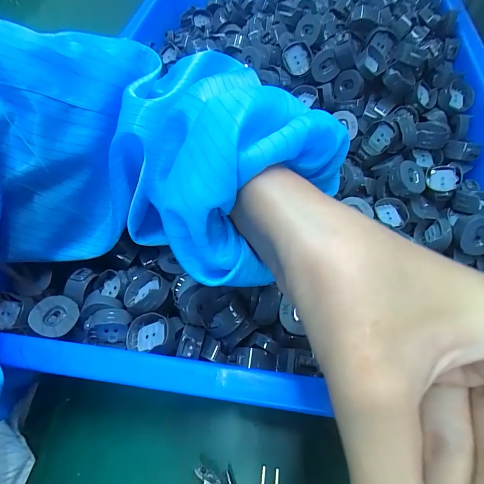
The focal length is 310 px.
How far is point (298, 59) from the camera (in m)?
0.271
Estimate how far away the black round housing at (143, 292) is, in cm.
20.4
